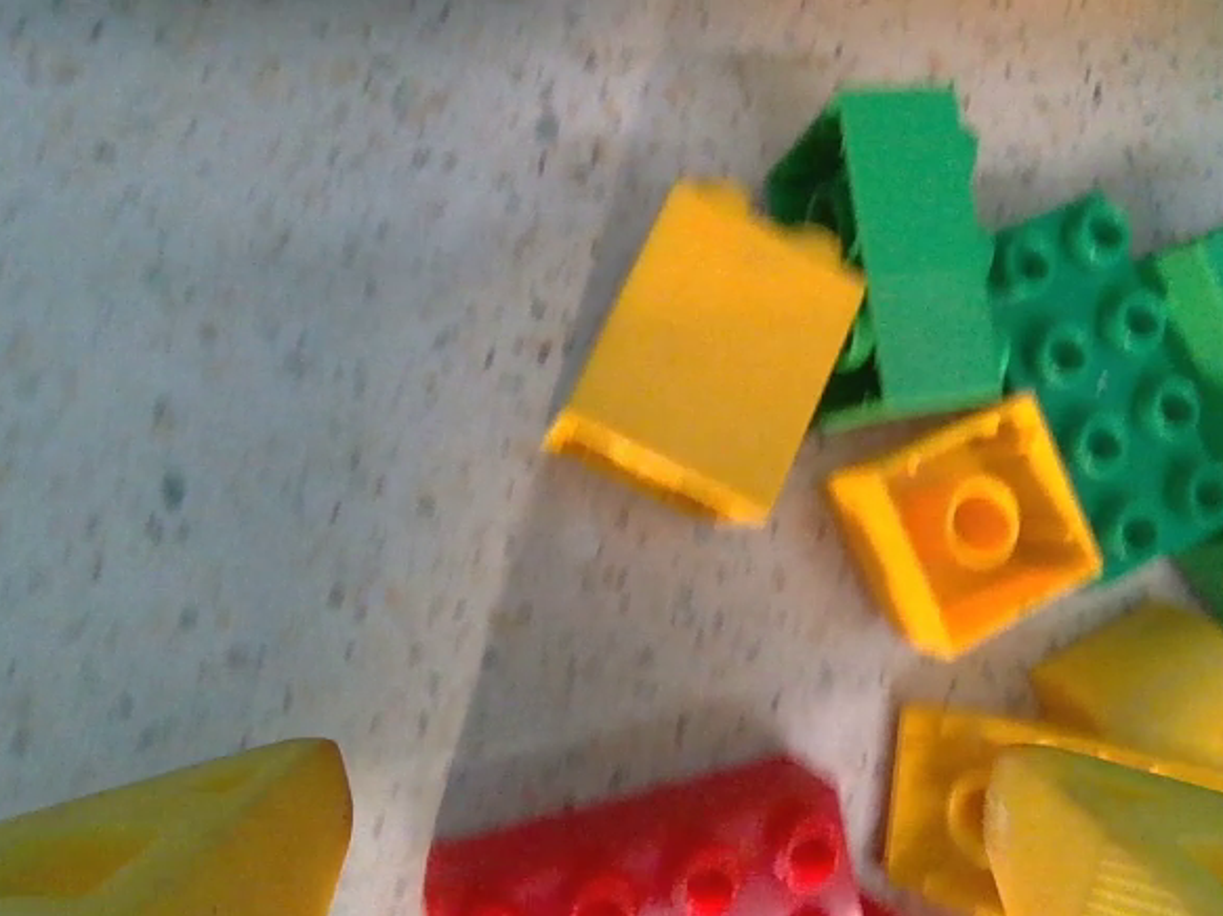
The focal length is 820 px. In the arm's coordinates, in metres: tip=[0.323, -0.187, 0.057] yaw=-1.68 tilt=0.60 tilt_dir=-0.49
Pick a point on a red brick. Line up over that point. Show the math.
Red brick: pixel (654, 889)
Spot straight below the gripper: (598, 710)
Error right in the picture ~ 0.005 m
Error up in the picture ~ -0.022 m
Picture right, in the arm's axes = (cos(yaw), sin(yaw)) = (cos(-1.68), sin(-1.68)) = (-0.109, -0.994)
Picture up, in the arm's axes = (-sin(yaw), cos(yaw)) = (0.994, -0.109)
Move = error right * picture right + error up * picture up = 0.005 * (-0.109, -0.994) + (-0.022) * (0.994, -0.109) = (-0.022, -0.003) m
Goal = tip + move = (0.323, -0.187) + (-0.022, -0.003) = (0.301, -0.190) m
Length of the move = sqrt((-0.022)**2 + (-0.003)**2) = 0.022 m
Lined up before the move (within 0.02 m)? 0.022 >= 0.02, so no
